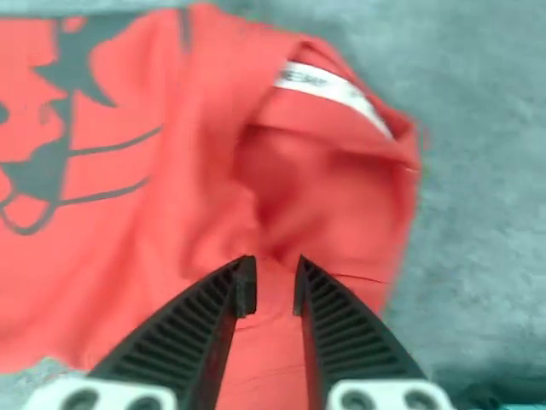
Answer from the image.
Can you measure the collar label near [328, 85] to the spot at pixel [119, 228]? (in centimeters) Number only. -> 10.7
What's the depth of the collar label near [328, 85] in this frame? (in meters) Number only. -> 0.149
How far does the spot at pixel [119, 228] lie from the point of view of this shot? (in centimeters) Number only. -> 16.9
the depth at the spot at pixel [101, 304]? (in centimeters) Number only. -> 17.3
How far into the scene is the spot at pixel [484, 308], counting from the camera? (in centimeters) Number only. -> 19.0
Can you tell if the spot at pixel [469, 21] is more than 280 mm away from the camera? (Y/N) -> N
